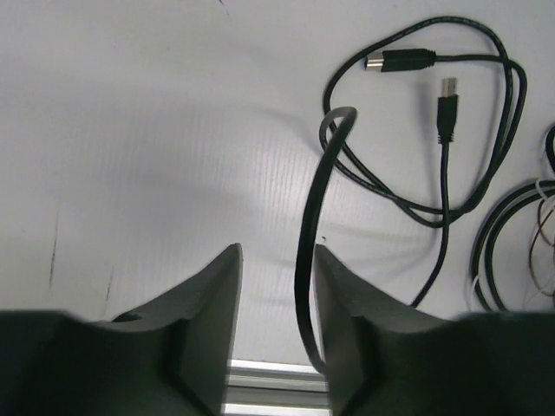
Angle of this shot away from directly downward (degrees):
13
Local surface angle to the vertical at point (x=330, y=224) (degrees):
90
